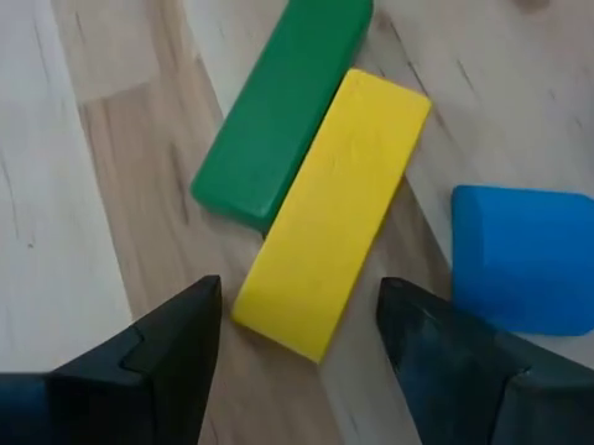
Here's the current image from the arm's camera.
(1) To wedge a folded napkin into the gap between the rounded blue block near 536,256 and the green bar near 282,111, which side of the rounded blue block near 536,256 should it go against, from the camera's view: right or left?
Solution: left
(2) If this image were projected onto a thin screen and watched from in front of the screen, would the yellow bar near 333,235 appear to the right or left of the rounded blue block near 536,256?
Solution: left
